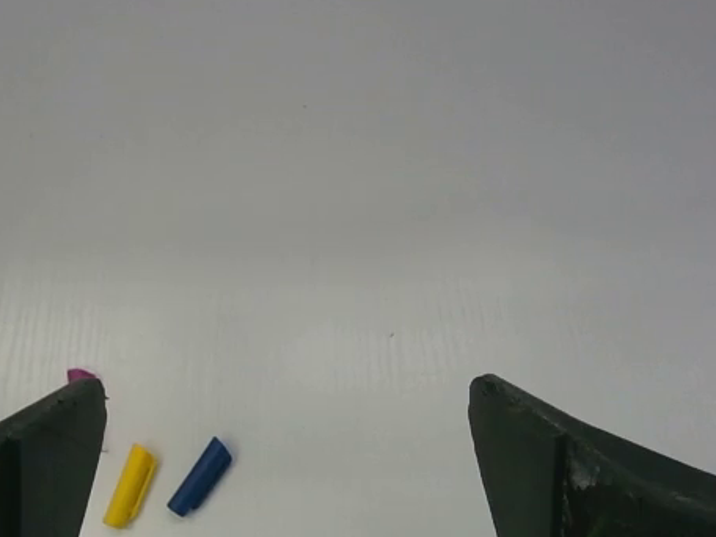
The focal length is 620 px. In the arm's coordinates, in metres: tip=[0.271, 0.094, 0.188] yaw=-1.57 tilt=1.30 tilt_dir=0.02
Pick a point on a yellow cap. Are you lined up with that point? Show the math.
Yellow cap: at (138, 471)
Spot straight below the gripper: (318, 490)
Offset right in the image ≈ -0.090 m
Offset up in the image ≈ 0.010 m
Image right, in the arm's axes = (cos(yaw), sin(yaw)) = (cos(-1.57), sin(-1.57)) = (0.001, -1.000)
Image up, in the arm's axes = (-sin(yaw), cos(yaw)) = (1.000, 0.001)
Move = offset right × image right + offset up × image up = -0.090 × (0.001, -1.000) + 0.010 × (1.000, 0.001) = (0.010, 0.090) m
New position = tip + move = (0.271, 0.094) + (0.010, 0.090) = (0.281, 0.184) m
Distance to move = √(0.010² + 0.090²) = 0.091 m
Lined up (within 0.02 m)? 0.091 ≥ 0.02, so no
